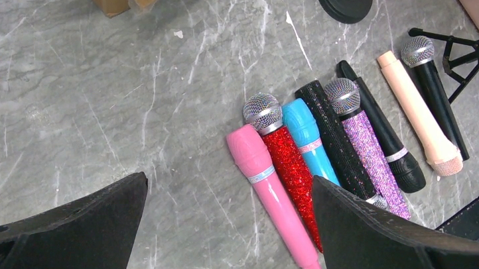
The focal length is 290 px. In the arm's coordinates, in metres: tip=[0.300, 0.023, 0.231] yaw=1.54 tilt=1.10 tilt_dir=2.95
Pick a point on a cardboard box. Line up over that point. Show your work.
Cardboard box: at (111, 3)
Spot straight below the gripper: (179, 191)
Offset right in the picture: about -0.096 m
Offset up in the picture: about 0.214 m
Picture right, in the arm's axes = (cos(yaw), sin(yaw)) = (cos(1.54), sin(1.54)) = (0.031, 1.000)
Picture up, in the arm's axes = (-sin(yaw), cos(yaw)) = (-1.000, 0.031)
Move = offset right * picture right + offset up * picture up = -0.096 * (0.031, 1.000) + 0.214 * (-1.000, 0.031) = (-0.217, -0.089) m
New position = tip + move = (0.300, 0.023) + (-0.217, -0.089) = (0.083, -0.066) m
Length of the move = sqrt((-0.217)^2 + (-0.089)^2) = 0.235 m
Already lined up (within 0.02 m)? 0.235 >= 0.02, so no
